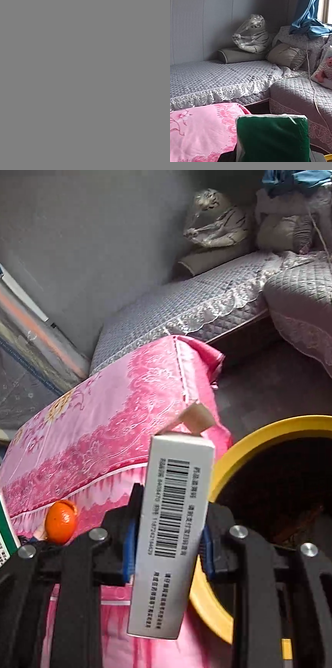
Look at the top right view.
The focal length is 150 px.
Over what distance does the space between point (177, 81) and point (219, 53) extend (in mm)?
786

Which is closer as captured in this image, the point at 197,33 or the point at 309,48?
the point at 309,48

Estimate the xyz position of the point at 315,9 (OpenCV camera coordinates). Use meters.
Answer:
(0.800, -0.978, 1.714)

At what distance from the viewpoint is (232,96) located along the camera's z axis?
3.645 ft

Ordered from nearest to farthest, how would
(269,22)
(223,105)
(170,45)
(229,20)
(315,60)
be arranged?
(223,105) → (315,60) → (170,45) → (229,20) → (269,22)

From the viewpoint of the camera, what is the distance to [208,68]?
1614 mm

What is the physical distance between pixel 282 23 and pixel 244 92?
165.3 cm

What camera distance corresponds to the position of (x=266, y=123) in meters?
0.083

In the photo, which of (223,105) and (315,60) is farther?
(315,60)

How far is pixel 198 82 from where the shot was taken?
1.177 m

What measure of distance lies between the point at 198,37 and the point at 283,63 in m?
1.099

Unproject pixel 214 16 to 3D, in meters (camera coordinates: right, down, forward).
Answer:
(-0.486, -0.838, 1.809)

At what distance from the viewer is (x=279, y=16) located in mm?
2259

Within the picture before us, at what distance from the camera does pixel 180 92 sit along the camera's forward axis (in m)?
1.004

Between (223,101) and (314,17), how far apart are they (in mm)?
1567

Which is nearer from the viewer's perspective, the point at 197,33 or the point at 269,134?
the point at 269,134

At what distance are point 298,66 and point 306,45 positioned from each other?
30.5cm

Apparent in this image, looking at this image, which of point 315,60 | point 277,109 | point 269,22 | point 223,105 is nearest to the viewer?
point 223,105

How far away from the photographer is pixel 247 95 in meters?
1.170

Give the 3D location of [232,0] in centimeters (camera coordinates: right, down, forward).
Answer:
(-28.3, -109.8, 183.3)

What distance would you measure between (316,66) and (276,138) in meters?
1.557

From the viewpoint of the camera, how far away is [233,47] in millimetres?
2024

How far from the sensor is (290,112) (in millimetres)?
1055
